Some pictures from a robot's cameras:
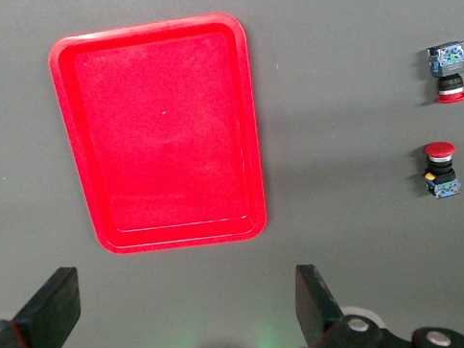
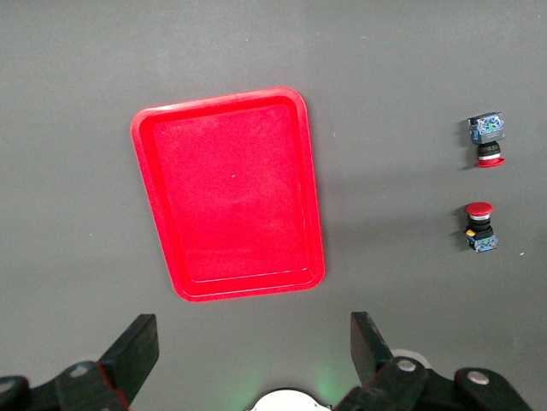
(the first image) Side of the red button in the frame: right.
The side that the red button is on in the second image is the right.
